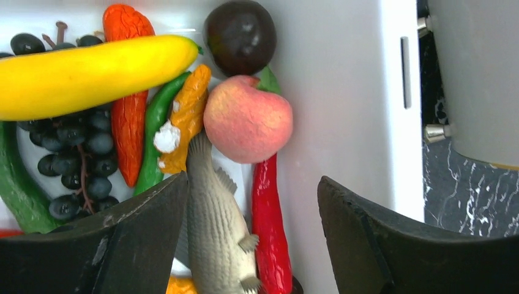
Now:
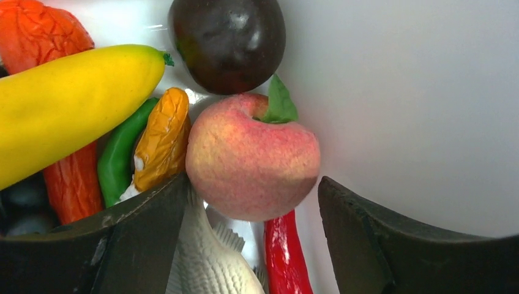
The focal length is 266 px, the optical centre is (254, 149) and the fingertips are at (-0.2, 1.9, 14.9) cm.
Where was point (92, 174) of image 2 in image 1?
[142, 115]
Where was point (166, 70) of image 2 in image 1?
[198, 56]
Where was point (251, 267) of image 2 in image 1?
[240, 206]
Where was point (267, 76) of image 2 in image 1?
[262, 66]
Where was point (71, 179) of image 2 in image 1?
[130, 117]
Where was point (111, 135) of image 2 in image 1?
[159, 91]
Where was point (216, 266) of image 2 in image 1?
[214, 198]
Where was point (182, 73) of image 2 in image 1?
[209, 61]
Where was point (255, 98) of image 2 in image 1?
[253, 78]
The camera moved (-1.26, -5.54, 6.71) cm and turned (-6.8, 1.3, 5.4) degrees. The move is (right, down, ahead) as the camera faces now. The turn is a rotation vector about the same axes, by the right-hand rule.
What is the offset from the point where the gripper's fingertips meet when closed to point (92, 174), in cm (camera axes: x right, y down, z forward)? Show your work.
Match in image 1: (142, 115)
Lens distortion: small
Corrected for the turn = (142, 115) rotated by (6.8, -1.3, -5.4) degrees = (128, 93)
Shift in y = 93 - 174 = -81 px
Pixels from centre = 93 - 149 = -56 px
Depth = (focal length * move down - pixels from centre * move ahead) / shift = (266 * (-5.54) - (-56) * 6.71) / (-81) = (-1473.64 - (-375.76)) / (-81) = -1097.88 / (-81) = 13.6 cm
Right of the camera = (x - centre x) * depth / focal length = (92 - 254) * 13.6 / 266 = -8.3 cm
Down from the camera = (y - centre y) * depth / focal length = (174 - 149) * 13.6 / 266 = 1.3 cm
Offset = (right, down, depth) - fingertips = (-8.3, 1.3, 13.6) - (-0.2, 1.9, 14.9) = (-8.1, -0.6, -1.3) cm
Between the fingers? no
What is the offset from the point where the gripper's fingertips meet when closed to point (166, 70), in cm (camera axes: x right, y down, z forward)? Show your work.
Match in image 1: (198, 56)
Lens distortion: small
Corrected for the turn = (198, 56) rotated by (6.8, -1.3, -5.4) degrees = (178, 25)
Shift in y = 25 - 70 = -45 px
Pixels from centre = 25 - 149 = -124 px
Depth = (focal length * move down - pixels from centre * move ahead) / shift = (266 * (-5.54) - (-124) * 6.71) / (-45) = (-1473.64 - (-832.04)) / (-45) = -641.6 / (-45) = 14.3 cm
Right of the camera = (x - centre x) * depth / focal length = (166 - 254) * 14.3 / 266 = -4.7 cm
Down from the camera = (y - centre y) * depth / focal length = (70 - 149) * 14.3 / 266 = -4.2 cm
Offset = (right, down, depth) - fingertips = (-4.7, -4.2, 14.3) - (-0.2, 1.9, 14.9) = (-4.5, -6.1, -0.6) cm
Between the fingers? no
